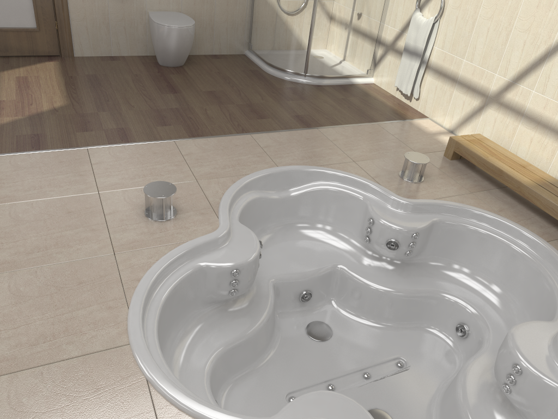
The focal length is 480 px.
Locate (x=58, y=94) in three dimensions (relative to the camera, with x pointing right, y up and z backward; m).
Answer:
(-1.53, 0.80, -3.36)

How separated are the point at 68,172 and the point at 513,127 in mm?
2678

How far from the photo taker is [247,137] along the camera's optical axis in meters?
3.11

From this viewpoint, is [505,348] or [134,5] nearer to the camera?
[505,348]

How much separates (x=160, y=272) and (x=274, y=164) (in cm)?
113

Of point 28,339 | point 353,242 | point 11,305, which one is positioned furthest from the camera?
point 353,242

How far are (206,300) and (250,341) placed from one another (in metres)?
0.29

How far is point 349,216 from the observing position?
112 inches

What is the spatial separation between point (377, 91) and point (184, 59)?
1.67 metres

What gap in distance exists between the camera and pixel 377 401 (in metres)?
2.31

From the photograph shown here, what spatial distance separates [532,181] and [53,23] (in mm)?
3678

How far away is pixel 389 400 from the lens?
91.6 inches

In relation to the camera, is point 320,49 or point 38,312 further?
point 320,49

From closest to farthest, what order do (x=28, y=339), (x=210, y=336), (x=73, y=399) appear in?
(x=73, y=399) < (x=28, y=339) < (x=210, y=336)

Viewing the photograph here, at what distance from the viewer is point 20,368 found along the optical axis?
152cm

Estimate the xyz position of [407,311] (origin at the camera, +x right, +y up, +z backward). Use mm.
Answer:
(718, -566, -2691)

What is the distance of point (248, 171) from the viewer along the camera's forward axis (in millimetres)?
2742

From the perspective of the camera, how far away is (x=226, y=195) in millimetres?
2466

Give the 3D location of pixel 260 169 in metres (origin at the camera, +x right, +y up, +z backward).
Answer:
(-0.10, 0.23, -2.77)

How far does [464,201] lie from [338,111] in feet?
4.34

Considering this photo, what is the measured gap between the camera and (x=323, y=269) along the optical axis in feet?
8.91

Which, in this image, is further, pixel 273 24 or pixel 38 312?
pixel 273 24

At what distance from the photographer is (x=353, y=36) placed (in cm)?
404
